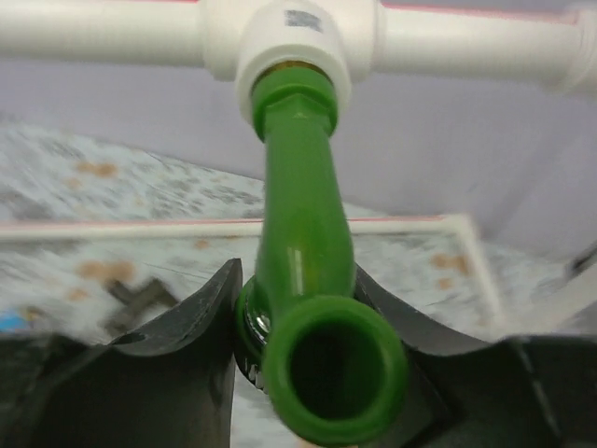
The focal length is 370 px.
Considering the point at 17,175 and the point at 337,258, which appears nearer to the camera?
the point at 337,258

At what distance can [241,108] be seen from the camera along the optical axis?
12.3 cm

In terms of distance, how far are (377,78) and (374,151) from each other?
10.9 centimetres

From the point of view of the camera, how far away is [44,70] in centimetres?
59.1

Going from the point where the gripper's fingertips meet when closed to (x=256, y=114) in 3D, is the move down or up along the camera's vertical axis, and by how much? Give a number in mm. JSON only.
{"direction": "up", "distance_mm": 52}

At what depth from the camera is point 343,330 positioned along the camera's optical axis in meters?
0.067

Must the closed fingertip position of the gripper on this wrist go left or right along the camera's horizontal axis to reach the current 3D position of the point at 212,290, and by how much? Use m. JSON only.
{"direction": "left", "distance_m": 0.023}

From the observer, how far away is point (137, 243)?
20.97 inches

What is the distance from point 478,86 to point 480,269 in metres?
0.252

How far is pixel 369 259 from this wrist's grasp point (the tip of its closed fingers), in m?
0.404

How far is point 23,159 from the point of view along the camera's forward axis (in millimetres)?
627

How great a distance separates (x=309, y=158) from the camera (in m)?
0.092

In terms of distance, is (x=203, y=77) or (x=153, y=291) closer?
(x=153, y=291)

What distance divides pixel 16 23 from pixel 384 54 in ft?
0.422

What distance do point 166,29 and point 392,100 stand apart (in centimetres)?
38.9

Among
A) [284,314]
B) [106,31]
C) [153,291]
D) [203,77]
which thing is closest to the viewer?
[284,314]

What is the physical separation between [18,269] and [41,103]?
1.081 feet

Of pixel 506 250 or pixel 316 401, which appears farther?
pixel 506 250

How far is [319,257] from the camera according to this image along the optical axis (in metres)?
0.076

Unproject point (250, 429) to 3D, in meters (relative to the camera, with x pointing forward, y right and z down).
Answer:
(0.390, -0.050, 0.220)

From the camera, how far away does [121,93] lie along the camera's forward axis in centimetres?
58.2

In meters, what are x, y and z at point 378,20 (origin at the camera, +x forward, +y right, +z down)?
(0.128, 0.029, -0.072)

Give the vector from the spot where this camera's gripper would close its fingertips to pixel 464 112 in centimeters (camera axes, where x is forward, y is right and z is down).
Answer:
(30.2, 21.0, -15.8)

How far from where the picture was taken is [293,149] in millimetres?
93

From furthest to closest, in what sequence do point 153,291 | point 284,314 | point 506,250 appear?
point 506,250, point 153,291, point 284,314

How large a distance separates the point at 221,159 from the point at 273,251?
0.572m

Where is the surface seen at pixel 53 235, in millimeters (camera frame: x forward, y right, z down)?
(531, -357, 15)
